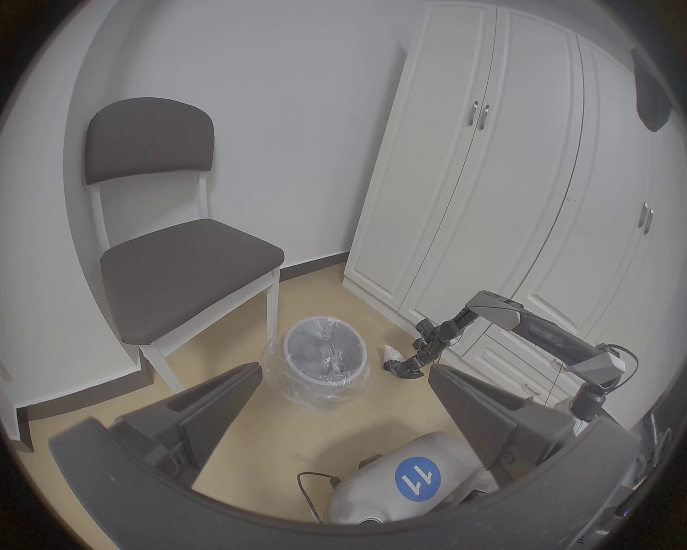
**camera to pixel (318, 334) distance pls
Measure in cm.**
55.7 cm

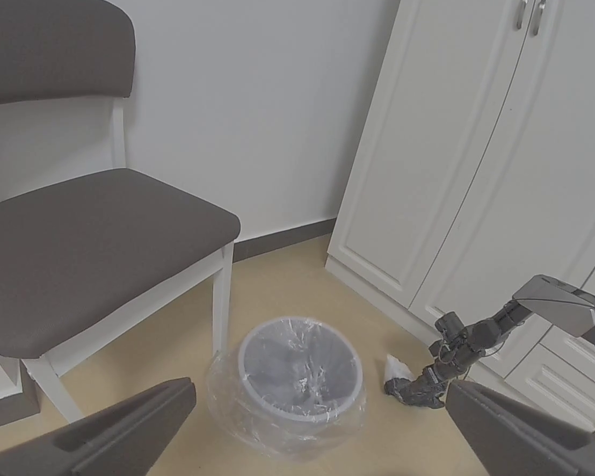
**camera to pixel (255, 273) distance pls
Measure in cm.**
107.1 cm

